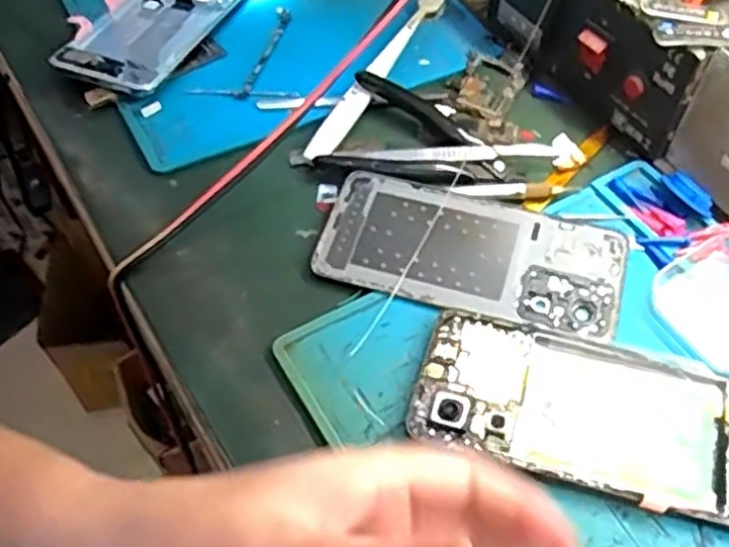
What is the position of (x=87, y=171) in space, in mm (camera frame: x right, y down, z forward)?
(-159, -59, 445)

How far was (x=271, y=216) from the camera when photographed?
16.56 inches

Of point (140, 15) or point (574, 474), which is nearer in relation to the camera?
point (574, 474)

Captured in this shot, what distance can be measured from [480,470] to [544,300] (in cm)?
14.4

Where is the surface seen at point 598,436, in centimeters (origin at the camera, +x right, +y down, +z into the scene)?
(10.4, 7.3, 33.6)

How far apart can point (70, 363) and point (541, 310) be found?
0.79 meters

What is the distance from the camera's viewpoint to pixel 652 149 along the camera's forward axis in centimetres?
43.9

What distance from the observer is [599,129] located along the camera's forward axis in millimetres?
462

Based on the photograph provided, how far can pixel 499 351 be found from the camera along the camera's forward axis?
0.36 meters

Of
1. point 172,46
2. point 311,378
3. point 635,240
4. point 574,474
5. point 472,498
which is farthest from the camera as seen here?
point 172,46

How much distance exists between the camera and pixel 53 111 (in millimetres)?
474

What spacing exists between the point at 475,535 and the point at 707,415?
0.488 ft

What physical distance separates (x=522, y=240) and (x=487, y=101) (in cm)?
12.4

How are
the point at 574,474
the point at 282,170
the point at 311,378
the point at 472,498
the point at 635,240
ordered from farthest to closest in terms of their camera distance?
the point at 282,170 > the point at 635,240 > the point at 311,378 > the point at 574,474 > the point at 472,498

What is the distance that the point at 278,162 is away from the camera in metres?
0.45

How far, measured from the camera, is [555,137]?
1.521ft

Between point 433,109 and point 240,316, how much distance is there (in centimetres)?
18.6

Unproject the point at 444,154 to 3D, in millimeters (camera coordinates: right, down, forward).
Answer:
(47, -71, 447)

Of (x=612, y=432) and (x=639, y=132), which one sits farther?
(x=639, y=132)

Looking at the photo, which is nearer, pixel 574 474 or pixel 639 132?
pixel 574 474

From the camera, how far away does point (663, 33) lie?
1.242 ft

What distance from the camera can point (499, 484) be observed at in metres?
0.26

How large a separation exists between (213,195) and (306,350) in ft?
0.34
